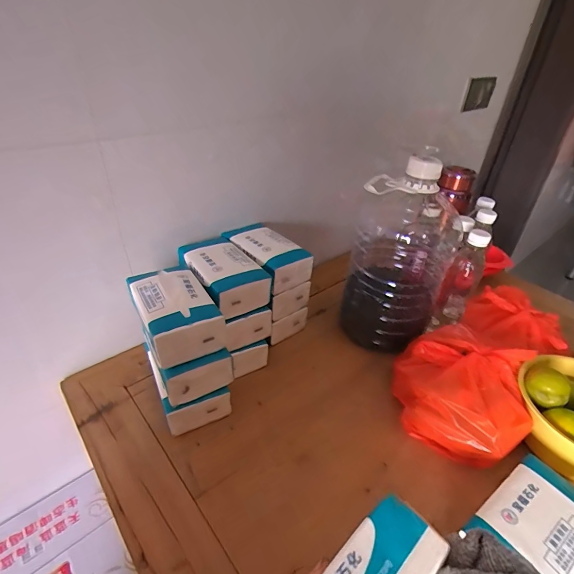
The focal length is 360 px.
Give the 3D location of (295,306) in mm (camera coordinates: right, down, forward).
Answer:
(16, 35, 650)

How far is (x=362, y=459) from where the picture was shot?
1.581ft

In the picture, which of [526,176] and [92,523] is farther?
[526,176]

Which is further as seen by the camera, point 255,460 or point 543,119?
point 543,119

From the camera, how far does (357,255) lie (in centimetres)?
70.3

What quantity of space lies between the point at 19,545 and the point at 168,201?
644 mm

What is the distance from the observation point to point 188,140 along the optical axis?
538 millimetres

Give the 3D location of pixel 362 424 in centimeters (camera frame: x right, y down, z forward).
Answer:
(11.4, 20.6, 53.1)

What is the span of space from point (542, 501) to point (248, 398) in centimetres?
38.6

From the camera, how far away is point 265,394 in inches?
22.36

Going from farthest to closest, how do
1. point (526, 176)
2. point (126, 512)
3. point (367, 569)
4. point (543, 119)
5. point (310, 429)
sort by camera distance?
point (526, 176), point (543, 119), point (310, 429), point (126, 512), point (367, 569)

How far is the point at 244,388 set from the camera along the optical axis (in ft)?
1.88

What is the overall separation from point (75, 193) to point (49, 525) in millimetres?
579

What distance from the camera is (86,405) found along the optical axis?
0.54m

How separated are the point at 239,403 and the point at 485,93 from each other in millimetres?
1169

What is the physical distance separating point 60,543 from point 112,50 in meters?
0.76

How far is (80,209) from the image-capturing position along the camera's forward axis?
22.71 inches

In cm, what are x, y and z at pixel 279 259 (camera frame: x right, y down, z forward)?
(-1.2, -4.6, 58.8)

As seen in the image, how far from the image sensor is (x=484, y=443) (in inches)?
18.06

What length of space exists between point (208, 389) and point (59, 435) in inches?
14.00

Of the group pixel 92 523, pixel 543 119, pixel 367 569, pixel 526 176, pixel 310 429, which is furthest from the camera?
pixel 526 176

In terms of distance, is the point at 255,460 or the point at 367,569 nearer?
the point at 367,569

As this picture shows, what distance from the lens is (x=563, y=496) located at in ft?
1.33
